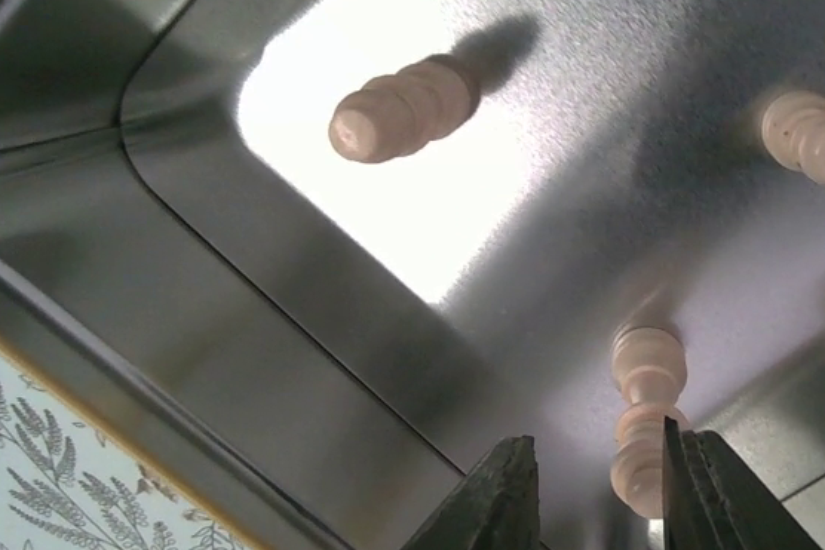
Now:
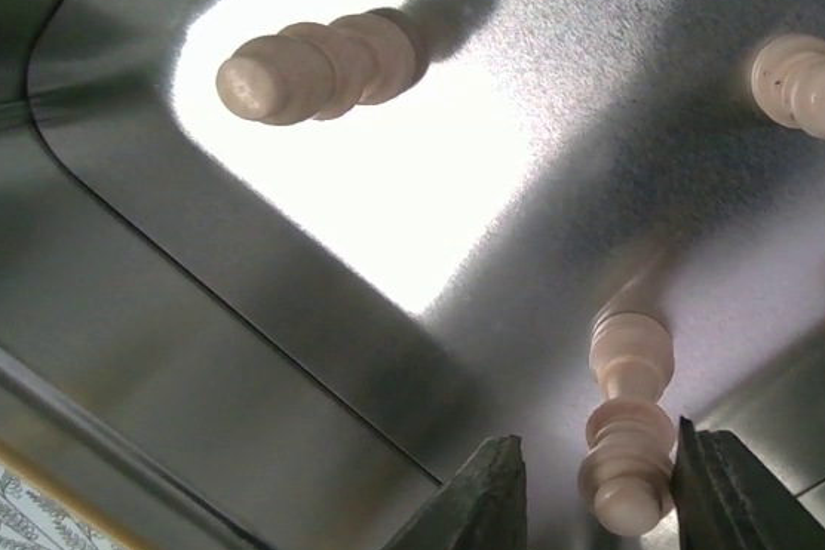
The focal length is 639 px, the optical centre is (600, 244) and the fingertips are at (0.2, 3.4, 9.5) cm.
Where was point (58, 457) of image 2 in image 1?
[142, 428]
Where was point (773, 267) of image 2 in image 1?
[774, 289]
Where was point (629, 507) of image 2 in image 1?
[651, 498]
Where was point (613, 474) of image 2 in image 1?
[639, 467]
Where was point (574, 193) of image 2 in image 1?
[603, 221]
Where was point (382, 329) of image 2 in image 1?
[416, 335]
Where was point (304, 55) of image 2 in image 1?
[395, 106]
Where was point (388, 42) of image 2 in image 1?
[449, 87]
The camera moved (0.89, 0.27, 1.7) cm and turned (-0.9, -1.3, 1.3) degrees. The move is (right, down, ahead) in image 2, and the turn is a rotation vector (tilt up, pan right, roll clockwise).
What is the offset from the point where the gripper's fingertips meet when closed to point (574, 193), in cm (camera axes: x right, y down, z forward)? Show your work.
In image 1: (603, 221)
Lens distortion: small
Without the rotation = (603, 221) rotated by (0.9, 1.3, -1.3) degrees = (617, 211)
Parallax in x = 617 − 574 = 43 px
Pixels from centre = 617 − 600 = 17 px
Depth = (focal length × move right − pixels from centre × move ahead) / parallax = (639 × 0.89 − 17 × 1.7) / 43 = (568.71 − 28.9) / 43 = 539.81 / 43 = 12.6 cm
Right of the camera = (x − centre x) × depth / focal length = (574 − 600) × 12.6 / 639 = -0.5 cm
Down from the camera = (y − centre y) × depth / focal length = (193 − 244) × 12.6 / 639 = -1.0 cm
Offset = (right, down, depth) − fingertips = (-0.5, -1.0, 12.6) − (0.2, 3.4, 9.5) = (-0.7, -4.4, 3.1) cm
Is that point where the fingertips would close? no
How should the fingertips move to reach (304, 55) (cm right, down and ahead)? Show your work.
In image 1: (395, 106)
Lens distortion: small
Without the rotation = (395, 106) rotated by (0.9, 1.3, -1.3) degrees = (407, 101)
Parallax in x = 407 − 304 = 103 px
Pixels from centre = 407 − 600 = -193 px
Depth = (focal length × move right − pixels from centre × move ahead) / parallax = (639 × 0.89 − (-193) × 1.7) / 103 = (568.71 − (-328.1)) / 103 = 896.81 / 103 = 8.7 cm
Right of the camera = (x − centre x) × depth / focal length = (304 − 600) × 8.7 / 639 = -4.0 cm
Down from the camera = (y − centre y) × depth / focal length = (55 − 244) × 8.7 / 639 = -2.6 cm
Offset = (right, down, depth) − fingertips = (-4.0, -2.6, 8.7) − (0.2, 3.4, 9.5) = (-4.2, -6.0, -0.8) cm
Is that point where the fingertips would close? no
